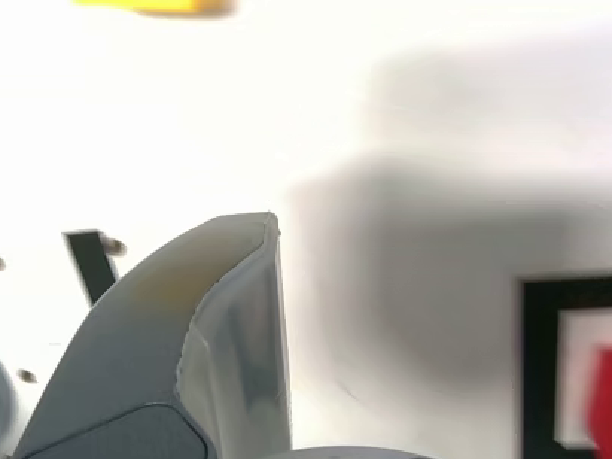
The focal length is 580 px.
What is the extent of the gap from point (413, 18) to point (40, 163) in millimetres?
160

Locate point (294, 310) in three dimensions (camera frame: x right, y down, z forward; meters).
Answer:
(-0.005, 0.036, 0.256)

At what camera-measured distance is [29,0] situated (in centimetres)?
21.8

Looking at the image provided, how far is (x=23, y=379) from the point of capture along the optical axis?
0.294m

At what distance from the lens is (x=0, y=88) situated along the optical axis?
0.765 feet

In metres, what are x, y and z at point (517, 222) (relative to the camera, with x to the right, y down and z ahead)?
(0.081, -0.002, 0.228)

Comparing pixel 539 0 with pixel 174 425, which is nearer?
pixel 174 425

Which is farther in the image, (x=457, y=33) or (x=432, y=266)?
(x=432, y=266)

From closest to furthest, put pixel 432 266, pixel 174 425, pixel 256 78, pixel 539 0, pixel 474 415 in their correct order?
pixel 174 425, pixel 539 0, pixel 256 78, pixel 432 266, pixel 474 415

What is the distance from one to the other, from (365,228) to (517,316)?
7.4 centimetres

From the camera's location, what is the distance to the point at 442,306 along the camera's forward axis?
0.246m

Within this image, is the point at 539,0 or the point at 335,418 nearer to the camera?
the point at 539,0

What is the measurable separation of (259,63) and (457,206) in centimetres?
9.2

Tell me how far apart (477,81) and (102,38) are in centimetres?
13.9

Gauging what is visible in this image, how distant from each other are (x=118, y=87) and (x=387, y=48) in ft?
0.339

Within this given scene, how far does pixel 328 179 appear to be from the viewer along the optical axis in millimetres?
231

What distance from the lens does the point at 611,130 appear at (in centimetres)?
21.1

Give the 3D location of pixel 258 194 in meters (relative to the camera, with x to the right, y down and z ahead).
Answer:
(-0.020, -0.014, 0.237)

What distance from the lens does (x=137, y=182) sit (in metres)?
0.241

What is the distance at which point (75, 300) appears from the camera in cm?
26.9

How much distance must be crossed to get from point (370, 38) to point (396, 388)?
151mm

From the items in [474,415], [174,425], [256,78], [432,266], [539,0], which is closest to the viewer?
[174,425]

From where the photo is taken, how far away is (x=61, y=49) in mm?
224
